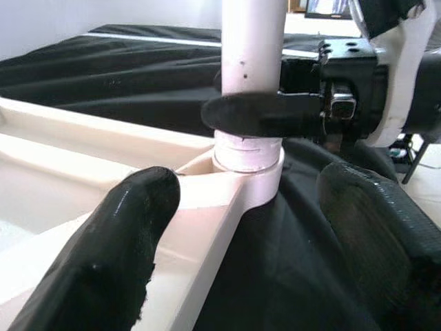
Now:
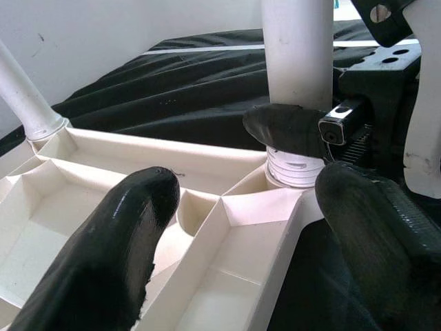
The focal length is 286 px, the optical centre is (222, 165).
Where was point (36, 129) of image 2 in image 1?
out of view
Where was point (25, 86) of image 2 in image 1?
out of view
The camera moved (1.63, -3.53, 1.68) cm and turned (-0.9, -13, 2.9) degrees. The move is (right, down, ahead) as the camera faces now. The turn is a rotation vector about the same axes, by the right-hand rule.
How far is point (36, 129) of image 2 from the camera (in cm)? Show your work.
In image 1: out of view, so can't triangulate
Depth ~ 32.8 cm
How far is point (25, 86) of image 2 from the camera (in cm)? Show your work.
In image 1: out of view, so can't triangulate
Depth ~ 31.1 cm
